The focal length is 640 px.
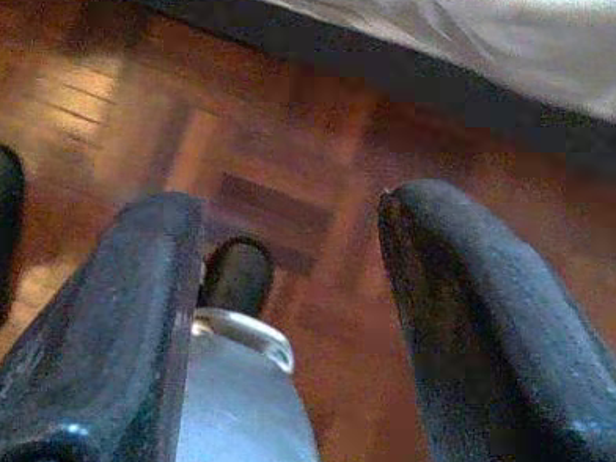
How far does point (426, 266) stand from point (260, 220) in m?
0.589

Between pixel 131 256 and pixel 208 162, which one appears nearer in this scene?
pixel 131 256

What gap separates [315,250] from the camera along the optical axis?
2.233 feet

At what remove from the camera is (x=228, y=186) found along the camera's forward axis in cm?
66.2

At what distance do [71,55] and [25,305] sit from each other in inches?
10.47

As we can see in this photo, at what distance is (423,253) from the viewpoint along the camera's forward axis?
87 millimetres

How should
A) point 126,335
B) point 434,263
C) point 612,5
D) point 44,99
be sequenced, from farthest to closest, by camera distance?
point 44,99 > point 612,5 > point 434,263 > point 126,335

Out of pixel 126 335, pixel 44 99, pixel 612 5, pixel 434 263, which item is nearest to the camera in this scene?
pixel 126 335

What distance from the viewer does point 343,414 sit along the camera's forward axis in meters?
0.698

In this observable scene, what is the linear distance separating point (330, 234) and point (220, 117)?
0.562ft

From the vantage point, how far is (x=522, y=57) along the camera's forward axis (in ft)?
1.080

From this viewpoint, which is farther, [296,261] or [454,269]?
[296,261]

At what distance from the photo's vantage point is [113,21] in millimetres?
627

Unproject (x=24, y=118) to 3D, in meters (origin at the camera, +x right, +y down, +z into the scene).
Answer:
(-0.297, -0.116, 0.628)

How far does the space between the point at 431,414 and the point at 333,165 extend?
0.594m

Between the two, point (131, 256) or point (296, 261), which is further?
point (296, 261)

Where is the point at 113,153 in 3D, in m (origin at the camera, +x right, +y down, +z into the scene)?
(-0.205, -0.081, 0.643)

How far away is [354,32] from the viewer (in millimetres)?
442

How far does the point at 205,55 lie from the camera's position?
25.30 inches

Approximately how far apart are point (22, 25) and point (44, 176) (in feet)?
0.521

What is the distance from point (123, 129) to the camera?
0.641m

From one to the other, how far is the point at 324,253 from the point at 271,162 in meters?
0.113

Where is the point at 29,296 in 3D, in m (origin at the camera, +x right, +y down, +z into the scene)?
(-0.293, 0.069, 0.648)
